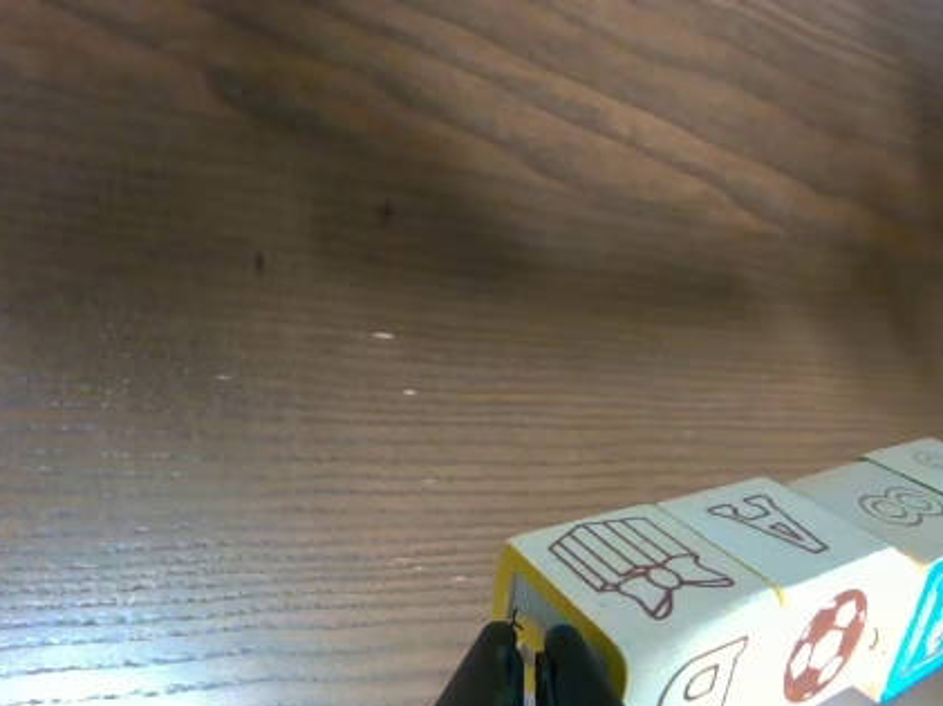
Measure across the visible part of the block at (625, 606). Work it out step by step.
Real span ~ 4.0 cm
Edge pixels: (532, 533), (753, 705)
Apparent span = sqrt((753 - 532)**2 + (705 - 533)**2) = 280 px
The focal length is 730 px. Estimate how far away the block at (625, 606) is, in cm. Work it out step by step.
Distance = focal length * real span / apparent span = 730 * 4.0 / 280 = 10.4 cm
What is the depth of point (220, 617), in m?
0.189
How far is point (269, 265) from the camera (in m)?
0.193
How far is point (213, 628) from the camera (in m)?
0.188
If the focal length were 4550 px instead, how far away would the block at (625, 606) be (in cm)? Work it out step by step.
Distance = focal length * real span / apparent span = 4550 * 4.0 / 280 = 65.0 cm
